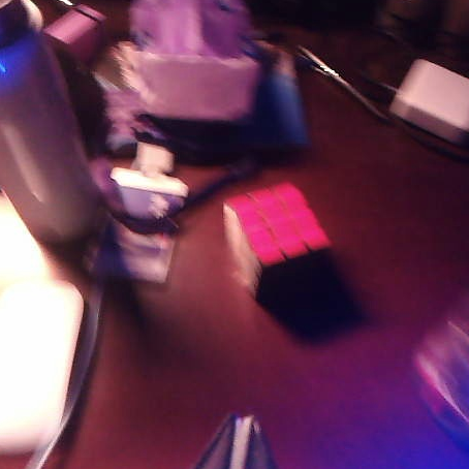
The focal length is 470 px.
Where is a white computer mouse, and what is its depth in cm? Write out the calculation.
Pixel: (25, 357)
Edges: (6, 452), (40, 280)
Size in pixels = sqrt((40 - 6)^2 + (452 - 280)^2) = 175 px
Actual size: about 12.3 cm
Depth = focal length * actual size / size in pixels = 470 * 12.3 / 175 = 33.0 cm
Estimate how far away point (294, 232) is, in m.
0.35
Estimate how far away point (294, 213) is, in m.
0.36
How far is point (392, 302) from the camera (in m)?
0.40
